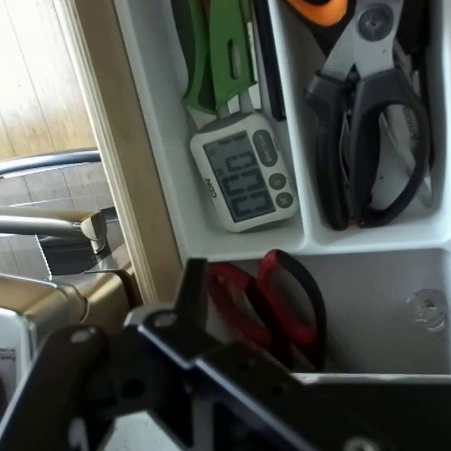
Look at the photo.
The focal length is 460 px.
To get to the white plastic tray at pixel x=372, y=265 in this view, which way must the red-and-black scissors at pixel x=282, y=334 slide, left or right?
right

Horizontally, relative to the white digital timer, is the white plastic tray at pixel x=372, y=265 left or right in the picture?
right

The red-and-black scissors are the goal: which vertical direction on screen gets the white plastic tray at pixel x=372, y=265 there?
down

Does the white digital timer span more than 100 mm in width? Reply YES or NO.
NO

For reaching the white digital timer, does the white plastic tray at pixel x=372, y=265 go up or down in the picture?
up

